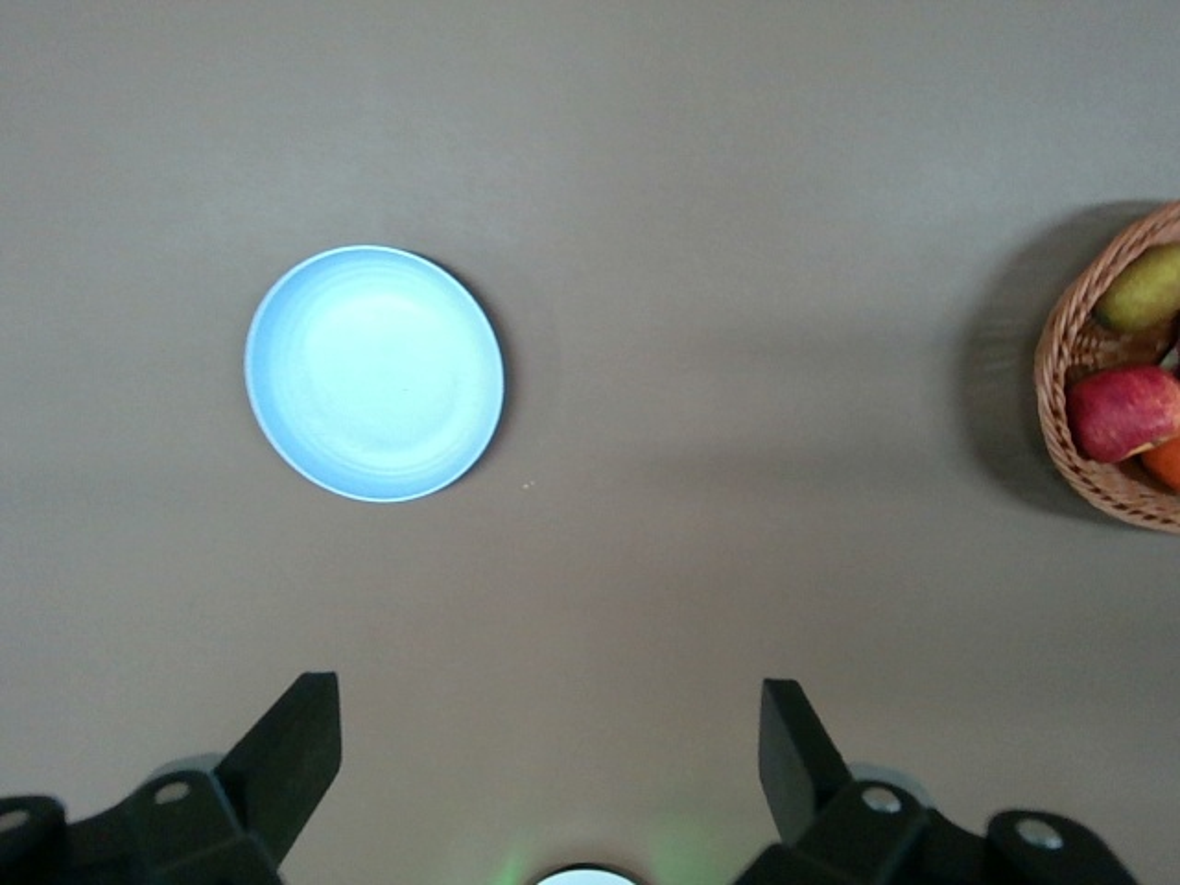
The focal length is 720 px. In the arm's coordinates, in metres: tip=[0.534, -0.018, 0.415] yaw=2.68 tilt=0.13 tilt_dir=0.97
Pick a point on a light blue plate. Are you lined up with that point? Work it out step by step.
Light blue plate: at (375, 364)
Spot straight below the gripper: (591, 415)
Error right in the image ≈ -0.169 m
Error up in the image ≈ 0.046 m
Image right, in the arm's axes = (cos(yaw), sin(yaw)) = (cos(2.68), sin(2.68)) = (-0.895, 0.445)
Image up, in the arm's axes = (-sin(yaw), cos(yaw)) = (-0.445, -0.895)
Move = error right × image right + error up × image up = -0.169 × (-0.895, 0.445) + 0.046 × (-0.445, -0.895) = (0.131, -0.116) m
New position = tip + move = (0.534, -0.018) + (0.131, -0.116) = (0.665, -0.134) m
Distance to move = √(0.131² + (-0.116)²) = 0.175 m
Lined up (within 0.02 m)? 0.175 ≥ 0.02, so no
